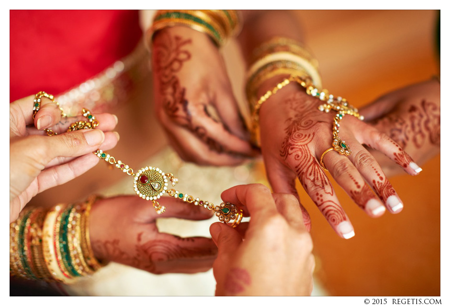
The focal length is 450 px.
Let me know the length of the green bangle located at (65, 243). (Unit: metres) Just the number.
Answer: 0.060
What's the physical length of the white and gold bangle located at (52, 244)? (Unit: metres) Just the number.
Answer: 0.063
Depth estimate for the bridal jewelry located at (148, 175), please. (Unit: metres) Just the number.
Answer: 0.383
